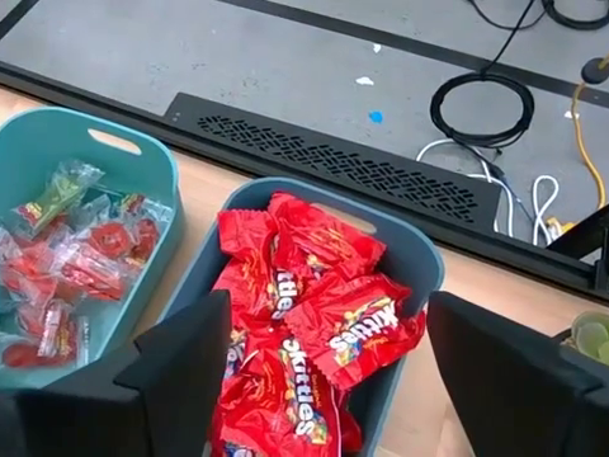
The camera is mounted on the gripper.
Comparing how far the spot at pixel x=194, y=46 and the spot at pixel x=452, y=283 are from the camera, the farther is the spot at pixel x=194, y=46.
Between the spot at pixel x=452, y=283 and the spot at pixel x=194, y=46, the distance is 1.55m.
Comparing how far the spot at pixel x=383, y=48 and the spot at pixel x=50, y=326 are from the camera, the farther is the spot at pixel x=383, y=48.
